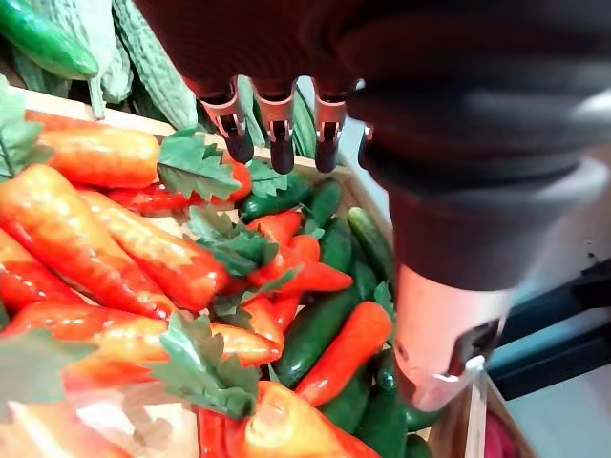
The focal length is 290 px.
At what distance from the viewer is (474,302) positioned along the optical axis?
72mm

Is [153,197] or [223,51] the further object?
[153,197]

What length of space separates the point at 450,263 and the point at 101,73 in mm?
295

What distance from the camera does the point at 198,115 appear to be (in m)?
0.285

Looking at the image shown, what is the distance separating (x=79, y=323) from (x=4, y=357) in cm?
2.9

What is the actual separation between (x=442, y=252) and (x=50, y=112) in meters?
0.284

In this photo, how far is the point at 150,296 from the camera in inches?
7.08

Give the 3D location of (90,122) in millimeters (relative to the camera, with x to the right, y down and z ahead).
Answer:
(-176, -91, 228)

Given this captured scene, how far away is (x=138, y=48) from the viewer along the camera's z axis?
256 mm

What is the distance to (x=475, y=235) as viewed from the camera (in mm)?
61

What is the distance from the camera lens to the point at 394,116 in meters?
0.055

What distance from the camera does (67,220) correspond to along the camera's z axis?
0.561ft

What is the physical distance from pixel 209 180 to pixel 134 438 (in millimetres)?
191

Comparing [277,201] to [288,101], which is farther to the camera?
[277,201]

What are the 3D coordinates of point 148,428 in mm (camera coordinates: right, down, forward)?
(-93, 108, 164)

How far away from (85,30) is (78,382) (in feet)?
0.859

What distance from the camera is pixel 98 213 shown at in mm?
199

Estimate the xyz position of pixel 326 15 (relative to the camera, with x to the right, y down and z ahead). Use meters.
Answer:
(0.002, -0.042, 0.054)

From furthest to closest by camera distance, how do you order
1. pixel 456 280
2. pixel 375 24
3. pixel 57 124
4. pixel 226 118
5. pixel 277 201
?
pixel 277 201 → pixel 57 124 → pixel 226 118 → pixel 456 280 → pixel 375 24

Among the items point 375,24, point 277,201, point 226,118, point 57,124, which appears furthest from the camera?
point 277,201

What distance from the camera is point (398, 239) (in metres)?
0.076

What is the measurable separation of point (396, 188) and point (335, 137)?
0.332 ft

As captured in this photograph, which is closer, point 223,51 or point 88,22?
point 223,51
